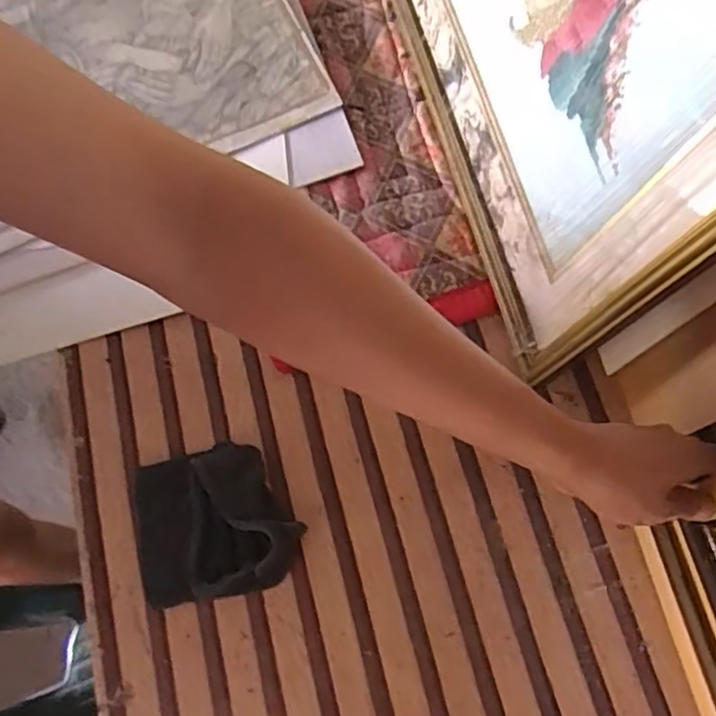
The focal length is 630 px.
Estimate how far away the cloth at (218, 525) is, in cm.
52.0
